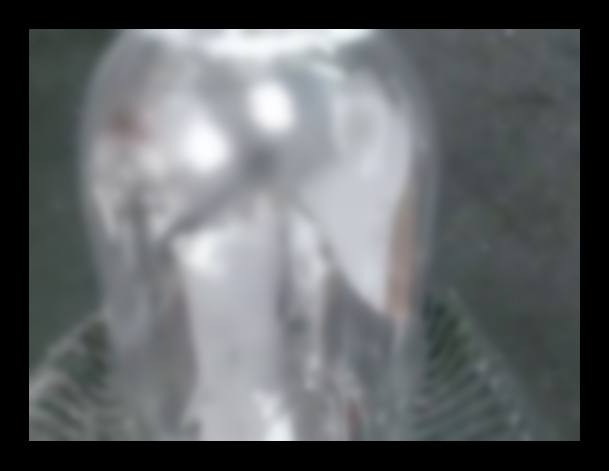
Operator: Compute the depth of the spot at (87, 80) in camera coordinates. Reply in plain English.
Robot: Approximately 16.6 centimetres.
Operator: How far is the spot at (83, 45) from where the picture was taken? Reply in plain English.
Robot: Looks like 16.8 centimetres.
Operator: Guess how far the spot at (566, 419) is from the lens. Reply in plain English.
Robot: Somewhere near 18.8 centimetres.
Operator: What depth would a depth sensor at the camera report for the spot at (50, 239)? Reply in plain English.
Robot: Approximately 17.4 centimetres.
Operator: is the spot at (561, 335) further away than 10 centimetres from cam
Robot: yes
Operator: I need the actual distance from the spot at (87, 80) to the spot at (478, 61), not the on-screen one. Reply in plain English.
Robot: Roughly 9.4 centimetres.
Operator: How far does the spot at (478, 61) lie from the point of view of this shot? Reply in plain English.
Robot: Estimated at 17.5 centimetres.
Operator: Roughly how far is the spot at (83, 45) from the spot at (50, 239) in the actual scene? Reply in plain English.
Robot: Best guess: 4.7 centimetres.
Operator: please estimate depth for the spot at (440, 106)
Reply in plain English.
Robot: Around 17.5 centimetres.
